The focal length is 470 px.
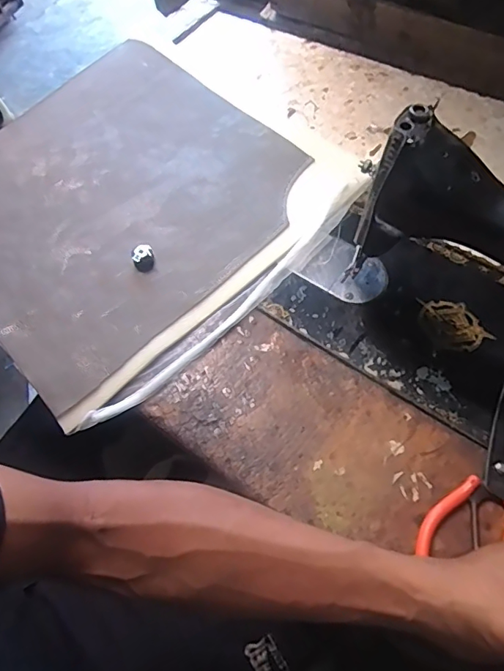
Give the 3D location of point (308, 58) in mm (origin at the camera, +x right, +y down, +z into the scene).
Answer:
(81, -405, 661)

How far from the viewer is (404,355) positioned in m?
0.459

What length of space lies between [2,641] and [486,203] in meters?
0.539

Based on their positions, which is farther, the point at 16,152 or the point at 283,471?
the point at 16,152

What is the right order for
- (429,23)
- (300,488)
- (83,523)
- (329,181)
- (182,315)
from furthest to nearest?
1. (429,23)
2. (329,181)
3. (182,315)
4. (300,488)
5. (83,523)

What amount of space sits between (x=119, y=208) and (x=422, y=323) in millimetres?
350

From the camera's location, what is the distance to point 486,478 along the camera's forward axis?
1.338ft

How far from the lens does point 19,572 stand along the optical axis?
30.1cm

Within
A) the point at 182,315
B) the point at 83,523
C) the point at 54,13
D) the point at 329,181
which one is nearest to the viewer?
the point at 83,523

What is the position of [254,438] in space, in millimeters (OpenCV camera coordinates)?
(0, 90, 422)

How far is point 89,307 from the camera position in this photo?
464 millimetres

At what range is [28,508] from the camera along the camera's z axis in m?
0.289

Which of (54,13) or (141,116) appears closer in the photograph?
(141,116)

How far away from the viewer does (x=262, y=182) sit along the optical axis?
1.777 feet

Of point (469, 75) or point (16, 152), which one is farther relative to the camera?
point (469, 75)

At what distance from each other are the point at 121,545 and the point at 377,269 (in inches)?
13.79

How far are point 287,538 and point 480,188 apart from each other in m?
0.273

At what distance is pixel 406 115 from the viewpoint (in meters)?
0.328

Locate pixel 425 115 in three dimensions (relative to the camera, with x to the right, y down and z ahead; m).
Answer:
(0.120, -0.153, 0.327)

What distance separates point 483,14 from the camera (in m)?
0.681

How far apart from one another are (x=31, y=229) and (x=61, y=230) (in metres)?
0.036

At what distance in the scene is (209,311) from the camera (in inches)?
18.49

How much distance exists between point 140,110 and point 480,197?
17.90 inches
